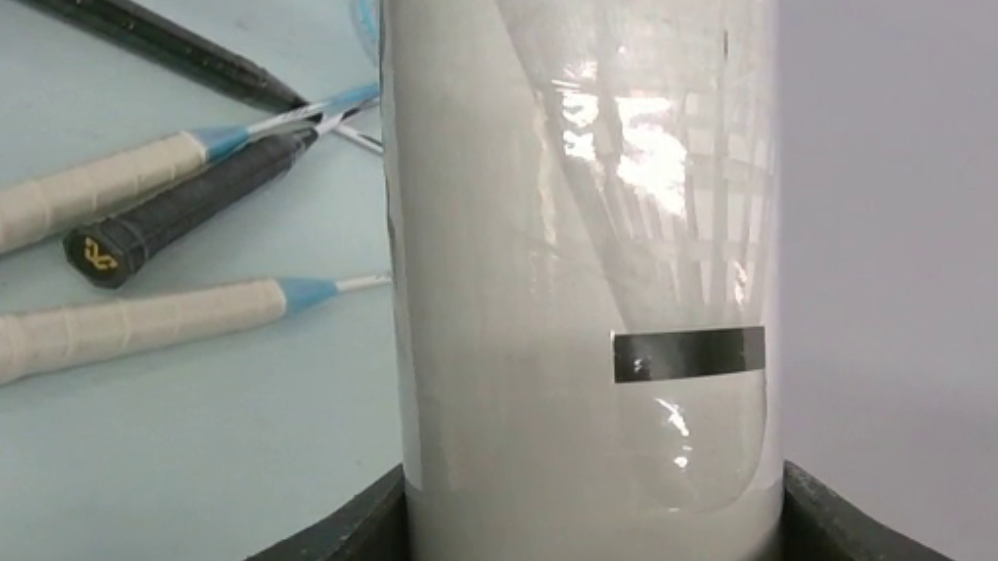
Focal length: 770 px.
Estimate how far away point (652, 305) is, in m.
0.10
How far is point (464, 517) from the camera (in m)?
0.10
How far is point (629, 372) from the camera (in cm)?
10.1
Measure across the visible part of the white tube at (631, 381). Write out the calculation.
Actual size: about 5.5 cm
Edge pixels: (402, 384), (774, 380)
Size in pixels = sqrt((774 - 402)^2 + (384 - 380)^2) = 372 px
